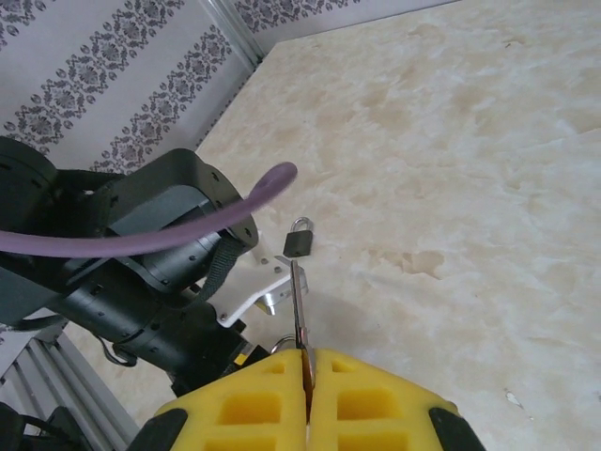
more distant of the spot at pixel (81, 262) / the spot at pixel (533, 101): The spot at pixel (533, 101)
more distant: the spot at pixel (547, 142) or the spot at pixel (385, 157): The spot at pixel (385, 157)
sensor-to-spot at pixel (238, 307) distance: 27.5 centimeters
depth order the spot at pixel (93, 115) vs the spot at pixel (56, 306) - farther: The spot at pixel (93, 115)
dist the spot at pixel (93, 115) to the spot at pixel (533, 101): 67.5 centimeters
